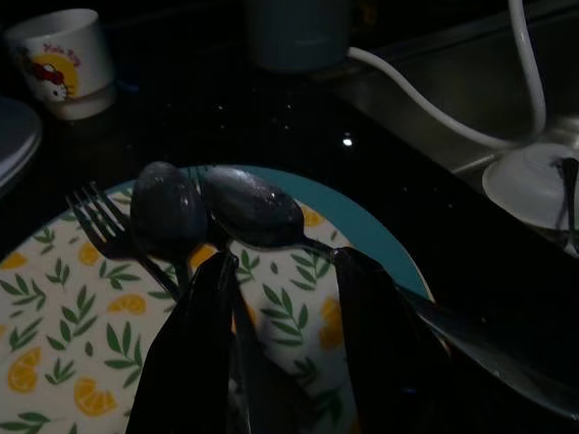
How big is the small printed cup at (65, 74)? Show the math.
Actual size ≈ 9.8 cm
Endpoints: (48, 14), (78, 118)
Size in pixels = √((78 − 48)² + (118 − 14)²) = 108 px
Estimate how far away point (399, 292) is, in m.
0.085
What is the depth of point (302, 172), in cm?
28.1
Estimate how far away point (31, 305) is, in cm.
20.3
